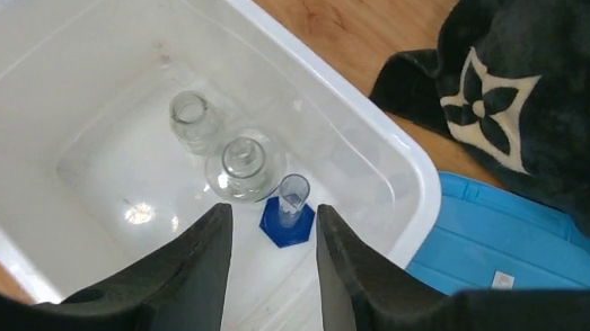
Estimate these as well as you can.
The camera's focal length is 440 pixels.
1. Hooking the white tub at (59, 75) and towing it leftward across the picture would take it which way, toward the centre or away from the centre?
Away from the centre
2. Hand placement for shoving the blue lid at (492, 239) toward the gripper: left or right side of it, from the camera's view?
Right
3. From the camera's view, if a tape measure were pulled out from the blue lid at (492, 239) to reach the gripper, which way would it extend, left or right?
Left
